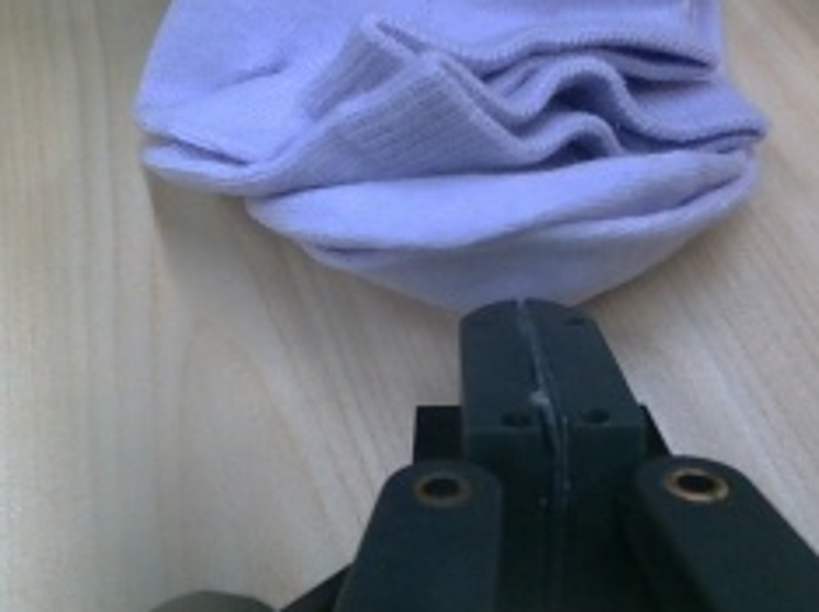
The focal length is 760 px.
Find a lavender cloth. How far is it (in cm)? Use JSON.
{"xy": [435, 82], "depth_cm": 8.9}
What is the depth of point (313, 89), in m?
0.101
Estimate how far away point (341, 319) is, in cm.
12.4
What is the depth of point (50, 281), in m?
0.131
